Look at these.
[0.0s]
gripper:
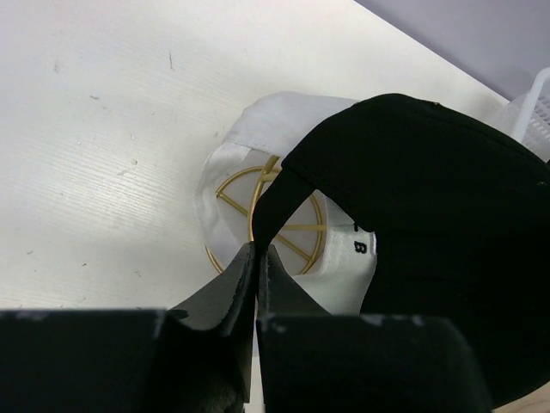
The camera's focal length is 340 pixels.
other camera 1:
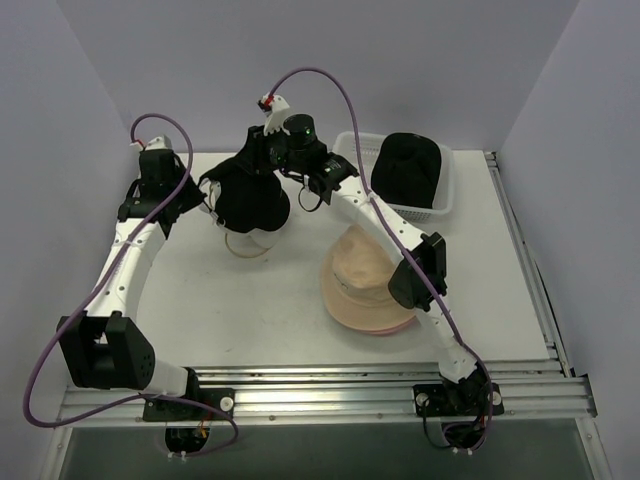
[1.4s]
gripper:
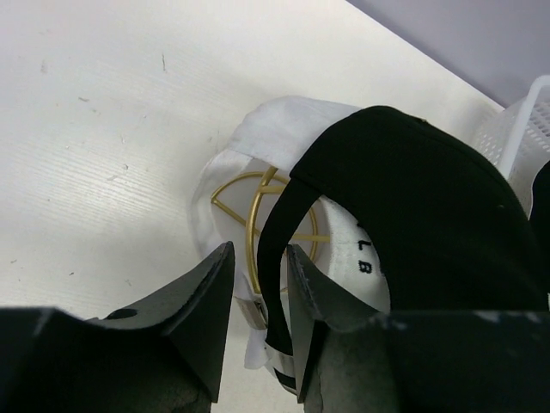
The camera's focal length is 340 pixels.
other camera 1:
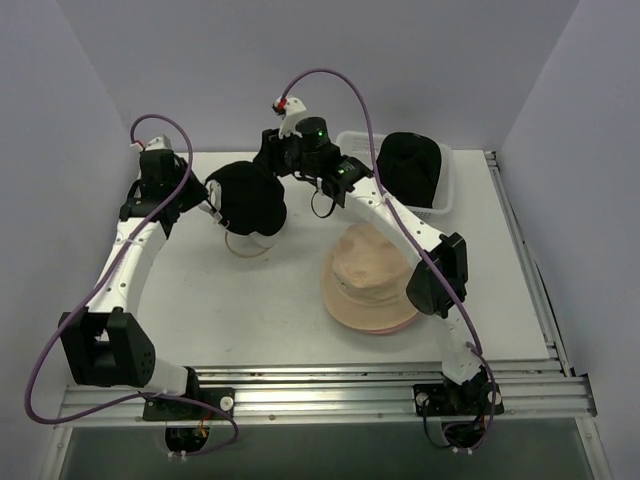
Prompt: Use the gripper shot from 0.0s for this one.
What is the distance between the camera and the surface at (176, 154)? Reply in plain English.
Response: The photo places the surface at (176, 154) at a depth of 36.4 centimeters.

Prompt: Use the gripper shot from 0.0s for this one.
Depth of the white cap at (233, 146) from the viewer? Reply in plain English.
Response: From the lens, the white cap at (233, 146) is about 18.2 centimeters away.

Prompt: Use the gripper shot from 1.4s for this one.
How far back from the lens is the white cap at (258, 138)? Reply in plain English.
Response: The camera is separated from the white cap at (258, 138) by 17.2 centimeters.

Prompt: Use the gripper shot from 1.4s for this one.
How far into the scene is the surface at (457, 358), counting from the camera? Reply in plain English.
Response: The z-distance from the camera to the surface at (457, 358) is 3.0 centimeters.

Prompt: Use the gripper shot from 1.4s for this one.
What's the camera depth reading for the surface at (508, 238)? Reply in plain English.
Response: The camera is separated from the surface at (508, 238) by 16.2 centimeters.

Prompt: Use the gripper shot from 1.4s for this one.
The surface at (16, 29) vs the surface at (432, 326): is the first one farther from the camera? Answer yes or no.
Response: yes

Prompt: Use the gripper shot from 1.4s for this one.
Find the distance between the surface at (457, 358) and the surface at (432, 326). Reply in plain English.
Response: Going straight from the surface at (457, 358) to the surface at (432, 326) covers 0.3 centimeters.

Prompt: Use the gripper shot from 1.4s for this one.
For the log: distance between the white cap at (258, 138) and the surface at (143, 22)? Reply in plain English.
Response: The vector from the white cap at (258, 138) to the surface at (143, 22) has a length of 26.7 centimeters.

